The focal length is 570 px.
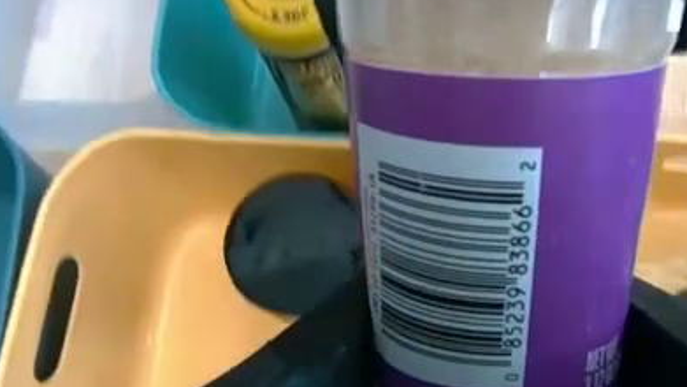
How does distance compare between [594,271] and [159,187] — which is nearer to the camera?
[594,271]

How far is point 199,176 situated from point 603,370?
21.0 cm

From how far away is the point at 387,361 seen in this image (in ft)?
0.269

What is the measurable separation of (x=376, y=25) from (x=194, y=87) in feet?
0.665

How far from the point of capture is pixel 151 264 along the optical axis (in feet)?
0.930

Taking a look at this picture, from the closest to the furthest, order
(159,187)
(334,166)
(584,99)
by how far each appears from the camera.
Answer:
(584,99)
(334,166)
(159,187)

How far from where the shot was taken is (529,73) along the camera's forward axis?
6.0 centimetres

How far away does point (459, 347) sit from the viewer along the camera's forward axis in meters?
0.073

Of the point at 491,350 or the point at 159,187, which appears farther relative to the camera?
the point at 159,187

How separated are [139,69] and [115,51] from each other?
20 millimetres

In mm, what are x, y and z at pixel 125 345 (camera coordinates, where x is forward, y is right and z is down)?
(272, -97, 69)

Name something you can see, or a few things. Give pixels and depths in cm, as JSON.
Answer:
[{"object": "purple label", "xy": [506, 204], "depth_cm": 6.5}]

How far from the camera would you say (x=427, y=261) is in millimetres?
71

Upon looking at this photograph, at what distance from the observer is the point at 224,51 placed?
28.4 cm

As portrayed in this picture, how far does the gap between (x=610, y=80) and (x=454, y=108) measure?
0.018 metres

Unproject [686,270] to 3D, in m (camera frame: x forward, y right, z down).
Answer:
(0.263, 0.170, 0.038)

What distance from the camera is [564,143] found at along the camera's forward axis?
0.204 ft

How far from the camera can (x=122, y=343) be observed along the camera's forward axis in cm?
27.0
